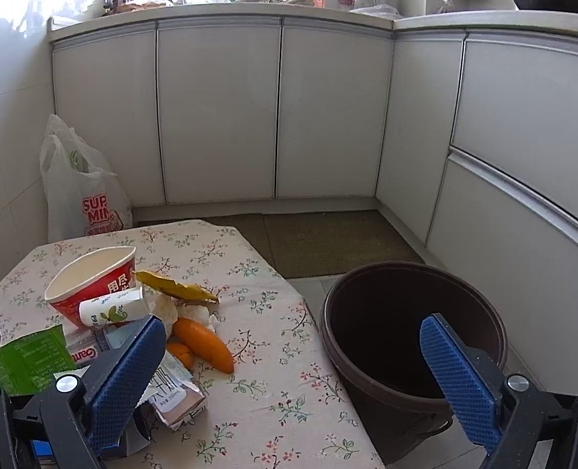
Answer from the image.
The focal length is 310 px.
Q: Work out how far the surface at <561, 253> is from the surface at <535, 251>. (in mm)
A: About 70 millimetres apart.
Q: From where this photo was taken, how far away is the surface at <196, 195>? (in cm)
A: I'd estimate 111.5 centimetres.
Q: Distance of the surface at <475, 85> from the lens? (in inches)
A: Around 24.0 inches.
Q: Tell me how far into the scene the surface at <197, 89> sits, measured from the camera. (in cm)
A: It's about 91.7 centimetres away.
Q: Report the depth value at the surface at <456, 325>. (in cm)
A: I'd estimate 44.5 centimetres.
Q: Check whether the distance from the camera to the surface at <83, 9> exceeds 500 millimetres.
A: Yes.
